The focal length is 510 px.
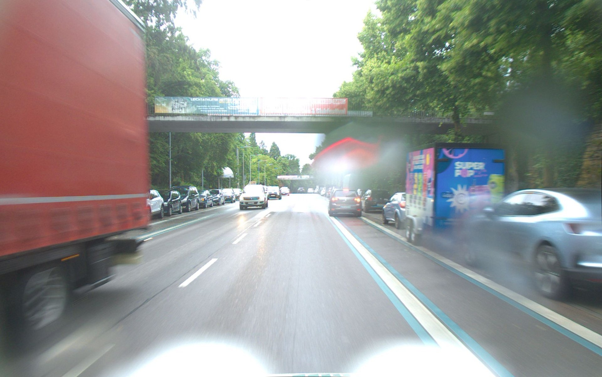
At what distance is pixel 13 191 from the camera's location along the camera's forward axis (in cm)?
427

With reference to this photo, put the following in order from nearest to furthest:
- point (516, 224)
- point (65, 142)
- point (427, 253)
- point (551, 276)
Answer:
point (65, 142) < point (551, 276) < point (516, 224) < point (427, 253)

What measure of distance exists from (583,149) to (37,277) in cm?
2365

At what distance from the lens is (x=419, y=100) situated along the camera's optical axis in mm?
23853

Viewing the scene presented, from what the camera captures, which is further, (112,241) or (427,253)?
(427,253)

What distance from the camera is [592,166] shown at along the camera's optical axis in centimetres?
2208

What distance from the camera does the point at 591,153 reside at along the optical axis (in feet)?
72.8

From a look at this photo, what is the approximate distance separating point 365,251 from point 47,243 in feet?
27.6

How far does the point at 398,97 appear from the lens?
2436 centimetres

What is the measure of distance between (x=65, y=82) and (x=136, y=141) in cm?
214

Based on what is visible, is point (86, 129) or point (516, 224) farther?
point (516, 224)

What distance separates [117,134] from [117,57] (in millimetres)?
1032

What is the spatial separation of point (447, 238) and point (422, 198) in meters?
1.75

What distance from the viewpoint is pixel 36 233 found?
15.3 ft

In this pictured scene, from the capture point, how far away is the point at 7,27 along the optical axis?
14.2 ft

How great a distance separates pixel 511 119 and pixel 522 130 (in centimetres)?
105

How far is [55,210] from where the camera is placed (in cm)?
497

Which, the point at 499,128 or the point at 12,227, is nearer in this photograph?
the point at 12,227

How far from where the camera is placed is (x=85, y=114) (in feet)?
19.1

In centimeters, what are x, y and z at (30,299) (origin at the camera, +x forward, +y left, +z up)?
(468, 255, -100)

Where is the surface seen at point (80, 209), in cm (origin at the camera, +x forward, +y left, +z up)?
(554, 246, -25)

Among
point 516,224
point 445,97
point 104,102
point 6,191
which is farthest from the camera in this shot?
point 445,97

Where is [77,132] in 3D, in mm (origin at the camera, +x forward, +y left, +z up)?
(5520, 2488, 554)
